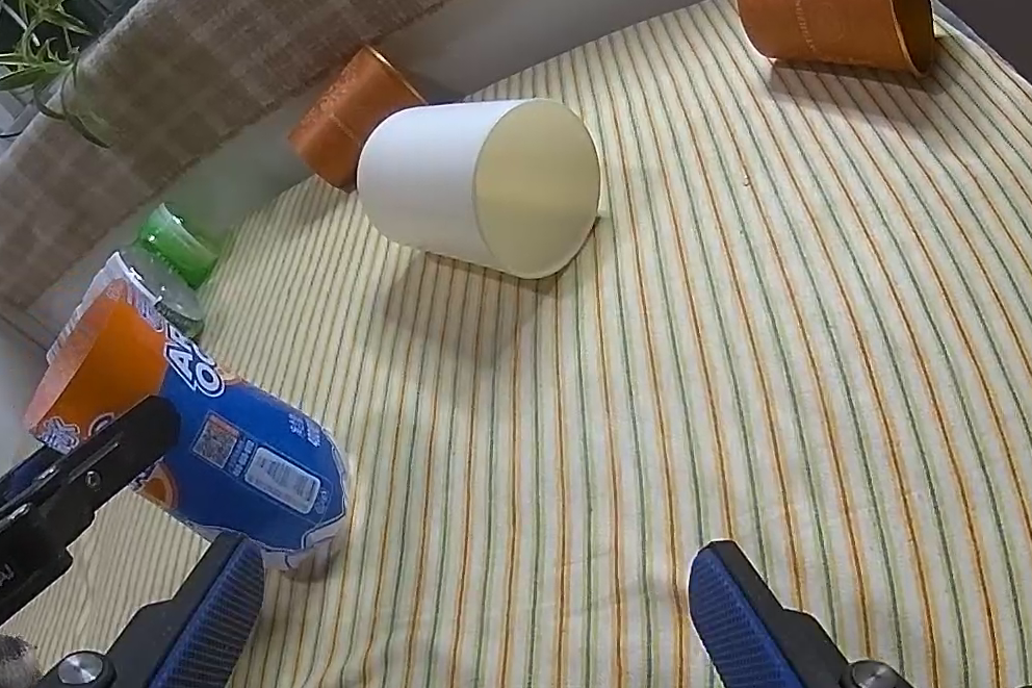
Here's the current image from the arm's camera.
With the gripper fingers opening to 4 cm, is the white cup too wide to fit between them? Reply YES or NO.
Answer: YES
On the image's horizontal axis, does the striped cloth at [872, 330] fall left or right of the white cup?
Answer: Right
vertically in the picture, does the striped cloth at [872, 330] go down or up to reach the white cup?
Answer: Up
